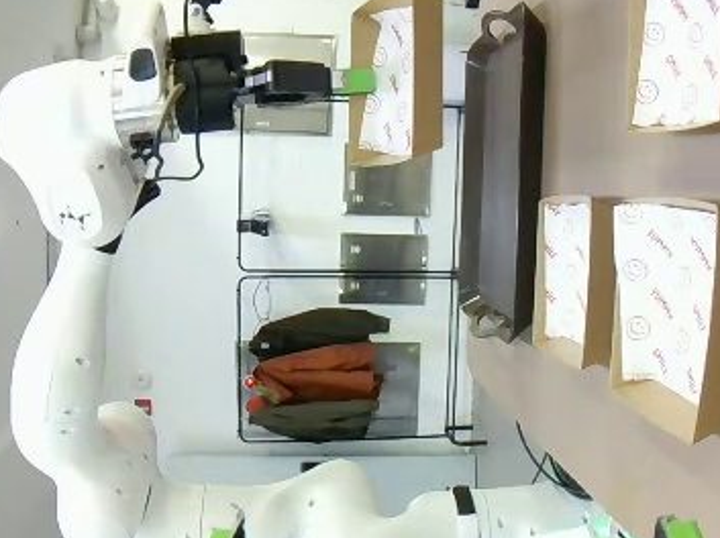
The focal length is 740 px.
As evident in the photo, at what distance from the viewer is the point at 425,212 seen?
4344 mm

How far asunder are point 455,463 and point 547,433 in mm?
3800

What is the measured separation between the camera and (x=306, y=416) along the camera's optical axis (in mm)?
4279

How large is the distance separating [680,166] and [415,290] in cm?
390.5

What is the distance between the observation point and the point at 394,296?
4.386 meters

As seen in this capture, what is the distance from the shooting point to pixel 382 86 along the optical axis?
634 millimetres

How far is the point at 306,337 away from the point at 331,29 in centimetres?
182.8

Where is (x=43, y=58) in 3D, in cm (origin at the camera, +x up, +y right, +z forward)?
(116.4, -173.2, 368.6)

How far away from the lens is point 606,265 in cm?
58.6

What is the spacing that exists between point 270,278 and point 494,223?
11.386 ft

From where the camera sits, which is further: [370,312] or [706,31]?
[370,312]

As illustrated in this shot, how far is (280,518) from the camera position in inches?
36.36

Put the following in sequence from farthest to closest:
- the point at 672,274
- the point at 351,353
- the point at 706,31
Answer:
the point at 351,353 → the point at 672,274 → the point at 706,31

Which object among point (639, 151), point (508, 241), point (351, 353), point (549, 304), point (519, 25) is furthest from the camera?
point (351, 353)

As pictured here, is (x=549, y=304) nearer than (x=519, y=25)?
Yes

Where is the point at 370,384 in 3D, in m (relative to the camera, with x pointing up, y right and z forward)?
(-0.668, 0.055, 4.257)

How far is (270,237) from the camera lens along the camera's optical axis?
4.341 meters

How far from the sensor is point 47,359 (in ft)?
2.394

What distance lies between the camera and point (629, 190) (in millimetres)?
569

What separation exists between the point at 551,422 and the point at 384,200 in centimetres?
364.5

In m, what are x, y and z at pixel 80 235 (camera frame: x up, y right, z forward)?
(0.034, -0.261, 0.658)

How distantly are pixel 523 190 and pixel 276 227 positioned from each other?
3614 millimetres
